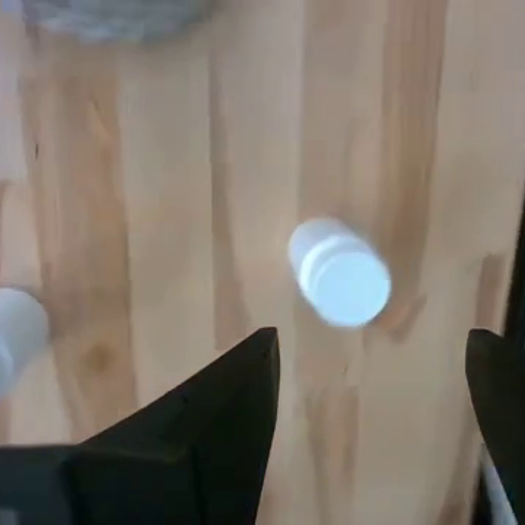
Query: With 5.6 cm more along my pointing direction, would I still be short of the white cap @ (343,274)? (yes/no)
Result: Yes.
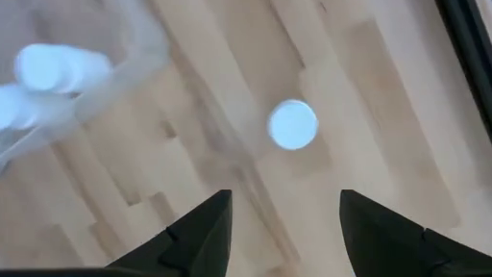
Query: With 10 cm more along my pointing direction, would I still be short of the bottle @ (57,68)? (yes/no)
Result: Yes.
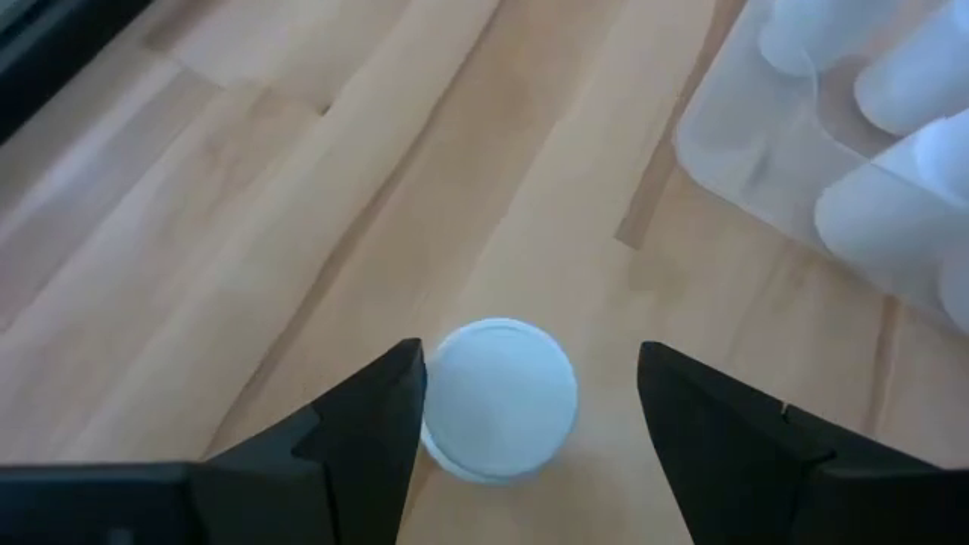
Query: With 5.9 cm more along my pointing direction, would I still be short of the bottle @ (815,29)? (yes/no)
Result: Yes.
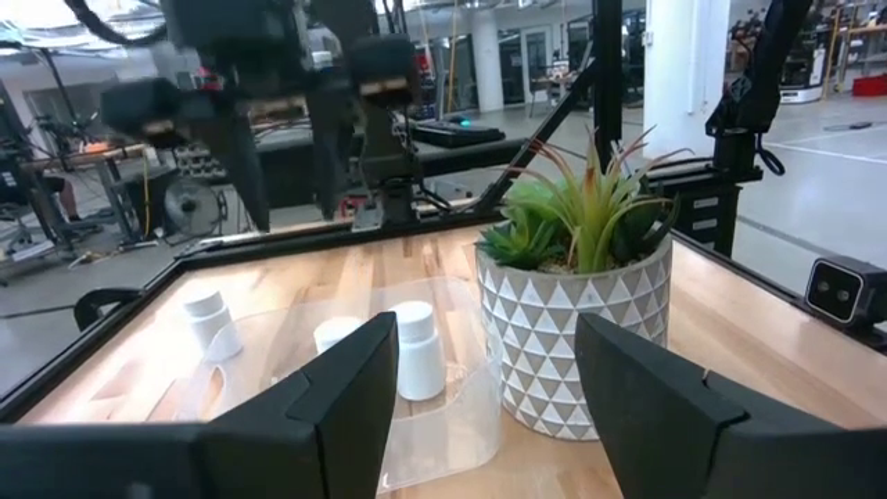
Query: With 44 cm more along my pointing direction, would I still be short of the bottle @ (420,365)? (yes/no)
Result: No.
